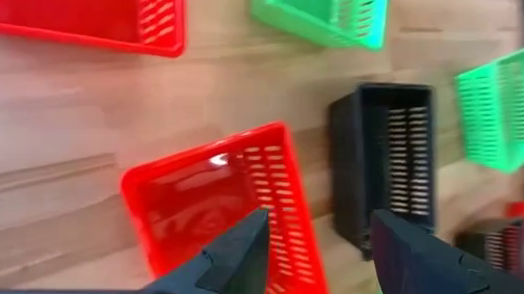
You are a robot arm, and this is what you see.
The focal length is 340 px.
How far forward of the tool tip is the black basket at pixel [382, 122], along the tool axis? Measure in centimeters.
About 27.3 cm.
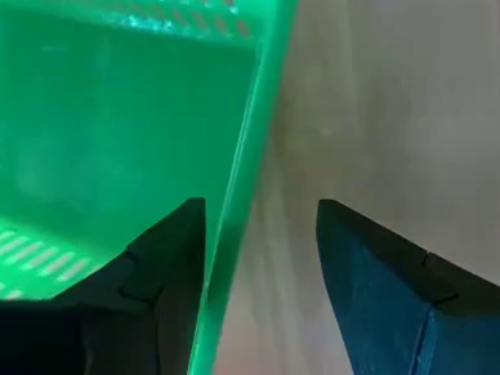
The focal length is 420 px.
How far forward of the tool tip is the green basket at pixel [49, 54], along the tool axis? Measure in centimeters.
About 6.8 cm.
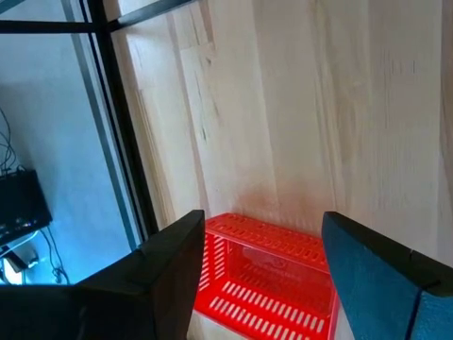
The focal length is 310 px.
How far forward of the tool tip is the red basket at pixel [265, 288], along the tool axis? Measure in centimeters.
About 18.4 cm.
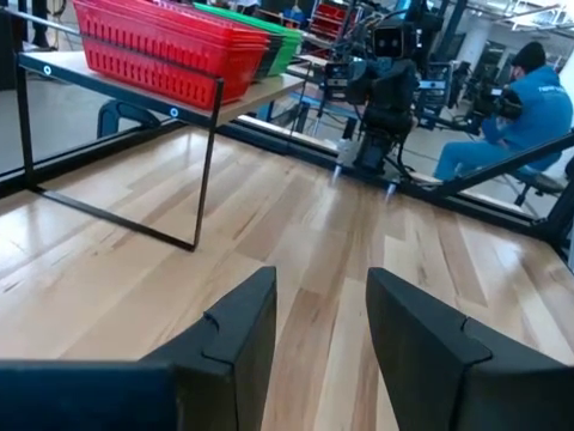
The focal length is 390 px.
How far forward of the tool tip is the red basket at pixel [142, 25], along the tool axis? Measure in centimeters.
About 25.3 cm.
